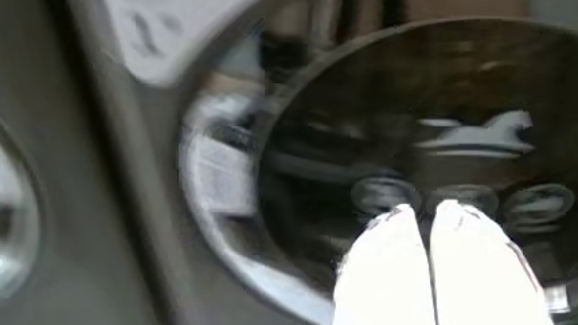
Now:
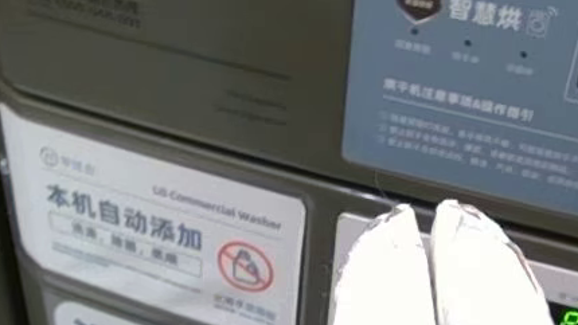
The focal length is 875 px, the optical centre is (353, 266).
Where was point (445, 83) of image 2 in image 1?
out of view
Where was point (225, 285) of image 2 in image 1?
out of view
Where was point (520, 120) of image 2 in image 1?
out of view
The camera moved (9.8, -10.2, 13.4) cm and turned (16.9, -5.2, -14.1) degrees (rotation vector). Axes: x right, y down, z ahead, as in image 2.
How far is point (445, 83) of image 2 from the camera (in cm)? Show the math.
In image 1: out of view, so can't triangulate
Estimated depth: about 37.2 cm
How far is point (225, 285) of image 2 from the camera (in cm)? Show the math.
In image 1: out of view, so can't triangulate
Estimated depth: about 48.7 cm
